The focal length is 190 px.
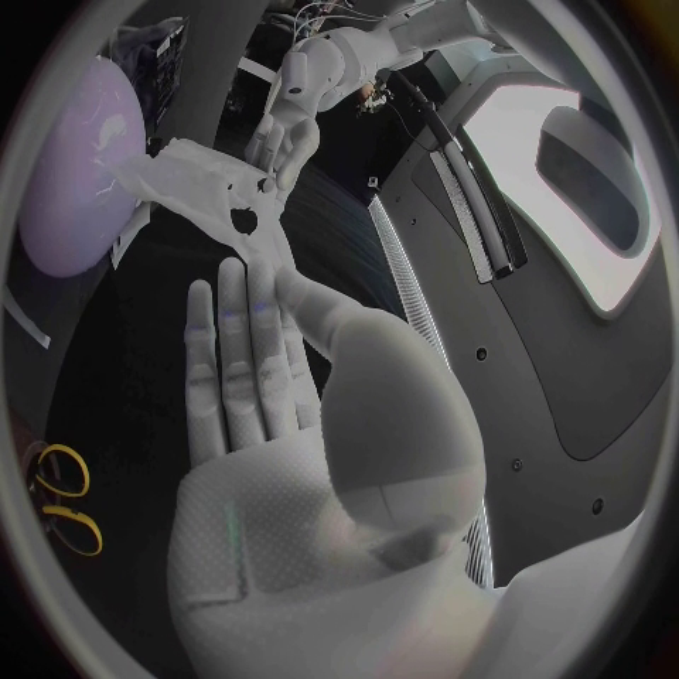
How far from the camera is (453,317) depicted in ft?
3.999

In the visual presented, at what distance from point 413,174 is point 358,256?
1.187 meters

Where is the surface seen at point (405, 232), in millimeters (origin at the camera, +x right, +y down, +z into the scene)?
(739, -874, 1771)

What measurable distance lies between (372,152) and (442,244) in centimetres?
142.9

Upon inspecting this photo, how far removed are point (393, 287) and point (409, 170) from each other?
1259 mm

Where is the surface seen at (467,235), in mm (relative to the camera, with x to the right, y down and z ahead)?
(335, -207, 382)

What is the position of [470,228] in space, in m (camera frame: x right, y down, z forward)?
(0.345, -0.223, 0.378)

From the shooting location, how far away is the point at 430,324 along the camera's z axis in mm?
1377

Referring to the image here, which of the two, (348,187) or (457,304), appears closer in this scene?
(457,304)

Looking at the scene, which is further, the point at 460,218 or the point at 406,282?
the point at 406,282

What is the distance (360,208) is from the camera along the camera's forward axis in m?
2.170

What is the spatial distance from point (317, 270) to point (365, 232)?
1.047 m

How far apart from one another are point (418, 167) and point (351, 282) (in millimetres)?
1540

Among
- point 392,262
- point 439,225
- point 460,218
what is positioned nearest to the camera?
point 460,218

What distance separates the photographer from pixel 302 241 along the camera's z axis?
115.0cm

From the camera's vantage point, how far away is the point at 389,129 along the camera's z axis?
5.675 feet

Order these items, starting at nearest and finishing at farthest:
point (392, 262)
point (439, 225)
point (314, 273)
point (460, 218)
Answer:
1. point (460, 218)
2. point (314, 273)
3. point (439, 225)
4. point (392, 262)

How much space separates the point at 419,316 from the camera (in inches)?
58.26

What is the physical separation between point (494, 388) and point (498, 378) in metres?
0.054

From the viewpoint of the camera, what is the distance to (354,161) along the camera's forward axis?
202.2 cm

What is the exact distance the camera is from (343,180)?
2.172m

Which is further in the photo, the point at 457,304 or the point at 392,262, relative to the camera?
the point at 392,262

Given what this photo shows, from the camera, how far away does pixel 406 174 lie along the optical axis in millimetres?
1846
